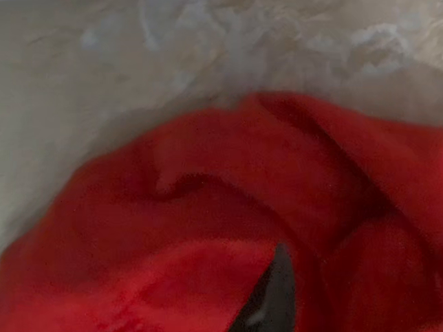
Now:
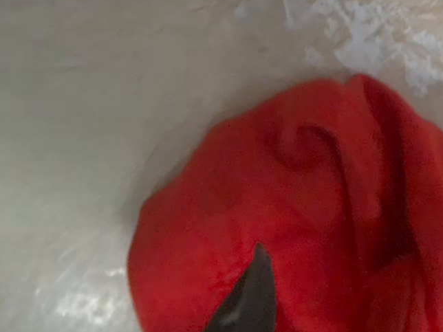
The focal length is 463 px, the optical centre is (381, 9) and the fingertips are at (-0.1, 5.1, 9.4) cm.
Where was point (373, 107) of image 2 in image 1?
[284, 120]
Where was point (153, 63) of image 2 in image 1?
out of view
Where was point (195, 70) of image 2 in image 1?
[39, 112]
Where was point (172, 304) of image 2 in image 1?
out of view
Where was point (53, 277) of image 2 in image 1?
out of view
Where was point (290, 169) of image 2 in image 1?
[176, 210]
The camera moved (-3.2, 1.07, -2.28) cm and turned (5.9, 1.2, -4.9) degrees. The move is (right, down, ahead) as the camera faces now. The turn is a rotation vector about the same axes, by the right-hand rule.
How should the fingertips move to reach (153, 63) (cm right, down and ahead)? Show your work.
In image 1: out of view, so can't triangulate
Depth: about 12.3 cm
Right of the camera = (x - centre x) * depth / focal length = (153 - 381) * 12.3 / 463 = -6.1 cm
Down from the camera = (y - centre y) * depth / focal length = (63 - 9) * 12.3 / 463 = 1.4 cm
From the fingertips = (right, down, depth) - fingertips = (-6.1, 1.4, 12.3) - (-0.1, 5.1, 9.4) = (-6.0, -3.7, 2.9) cm
Between the fingers? no
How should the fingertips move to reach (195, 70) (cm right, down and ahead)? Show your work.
In image 1: (39, 112)
Lens distortion: small
Without the rotation = (39, 112) rotated by (-5.9, -1.2, 4.9) degrees = (5, 134)
Disparity in x = 5 - 195 = -190 px
Pixels from centre = 5 - 381 = -376 px
Depth = (focal length * move right - pixels from centre * move ahead) / disparity = (463 * (-3.2) - (-376) * (-2.28)) / (-190) = (-1481.6 - 857.28) / (-190) = -2338.88 / (-190) = 12.3 cm
Right of the camera = (x - centre x) * depth / focal length = (195 - 381) * 12.3 / 463 = -4.9 cm
Down from the camera = (y - centre y) * depth / focal length = (70 - 9) * 12.3 / 463 = 1.6 cm
From the fingertips = (right, down, depth) - fingertips = (-4.9, 1.6, 12.3) - (-0.1, 5.1, 9.4) = (-4.8, -3.5, 2.9) cm
Between the fingers? no
